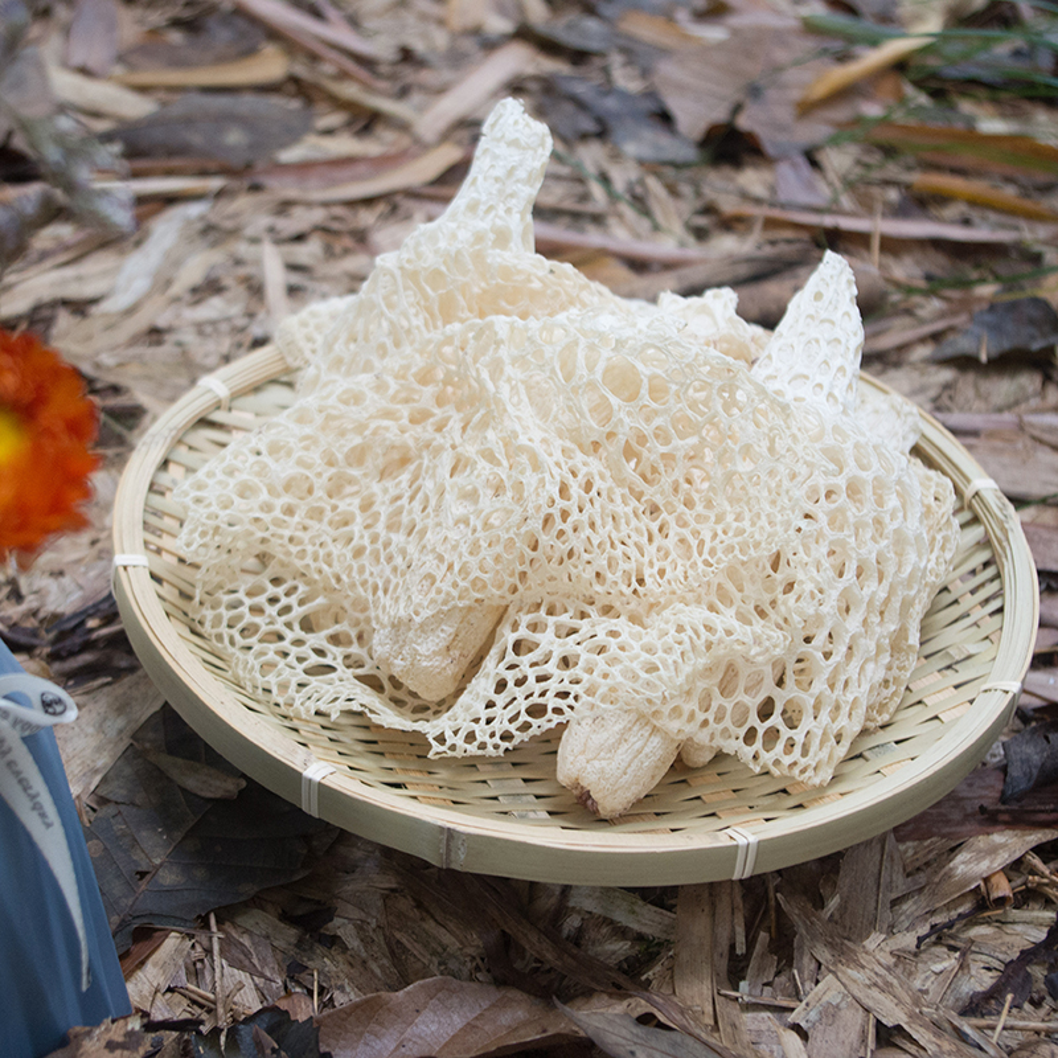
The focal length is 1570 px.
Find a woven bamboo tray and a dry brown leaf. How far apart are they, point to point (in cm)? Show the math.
Woven bamboo tray: pixel (524, 783), depth ≈ 44.2 cm
Dry brown leaf: pixel (885, 225), depth ≈ 74.0 cm
Difference in the image plane ≈ 27.4 cm
Depth difference = 74.0 − 44.2 = 29.8 cm
Distance = √(difference in the image plane² + depth difference²) = √(27.4² + 29.8²) = 40.5 cm
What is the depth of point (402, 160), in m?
0.784
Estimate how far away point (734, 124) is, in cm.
80.0
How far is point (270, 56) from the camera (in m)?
0.840
